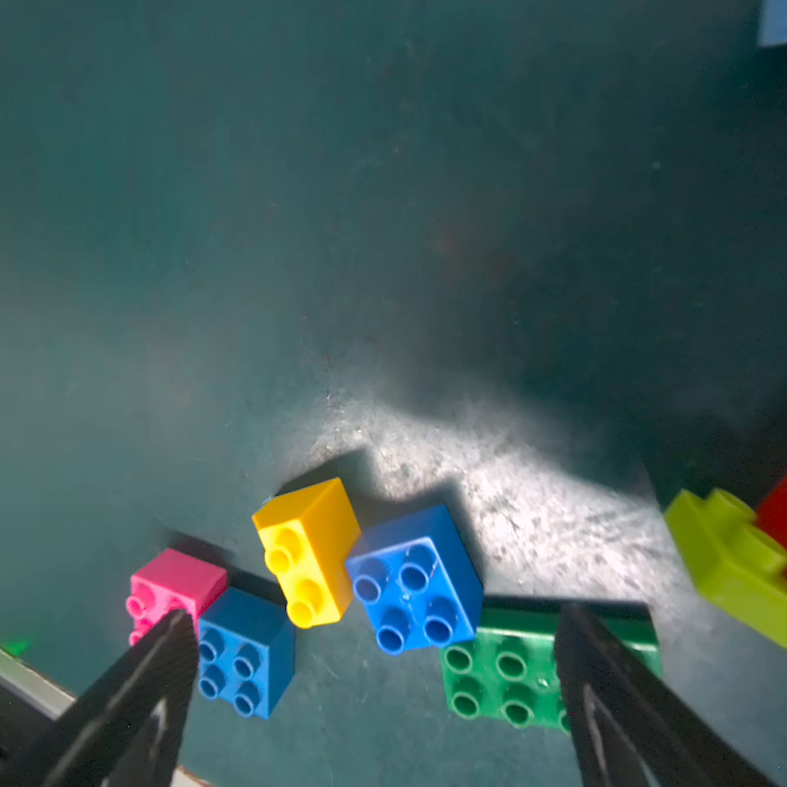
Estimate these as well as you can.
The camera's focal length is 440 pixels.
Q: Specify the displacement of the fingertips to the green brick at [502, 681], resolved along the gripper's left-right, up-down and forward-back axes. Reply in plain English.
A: The fingertips need to go 4.4 centimetres to the right, 5.2 centimetres down and 2.4 centimetres forward.
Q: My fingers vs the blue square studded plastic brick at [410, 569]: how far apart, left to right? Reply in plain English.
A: About 1.4 centimetres to the right, I think.
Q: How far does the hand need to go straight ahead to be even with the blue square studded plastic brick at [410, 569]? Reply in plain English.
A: 3.3 centimetres in the pointing direction.
